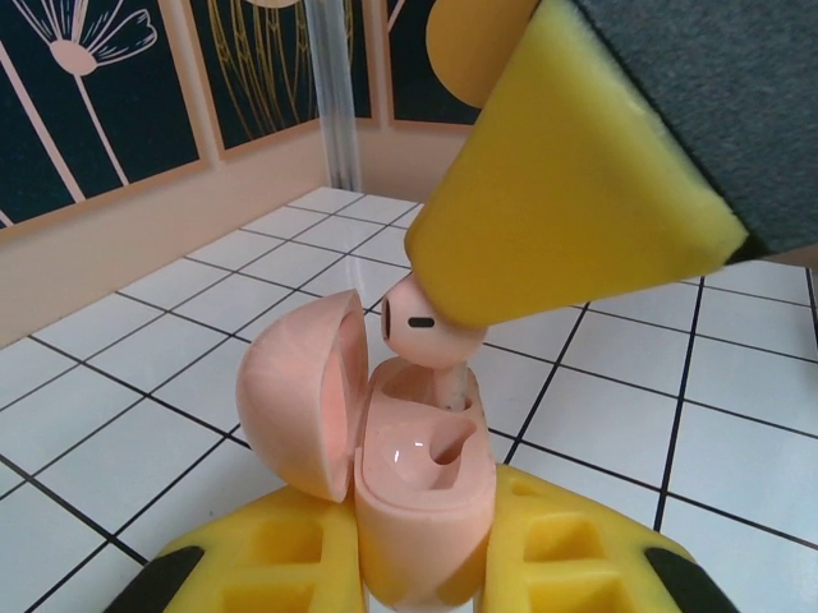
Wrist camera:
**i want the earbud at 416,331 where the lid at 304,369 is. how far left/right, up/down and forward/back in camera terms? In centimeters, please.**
Left: 1.6 centimetres, down: 0.5 centimetres, back: 0.3 centimetres

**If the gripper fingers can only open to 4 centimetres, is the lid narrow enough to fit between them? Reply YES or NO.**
YES

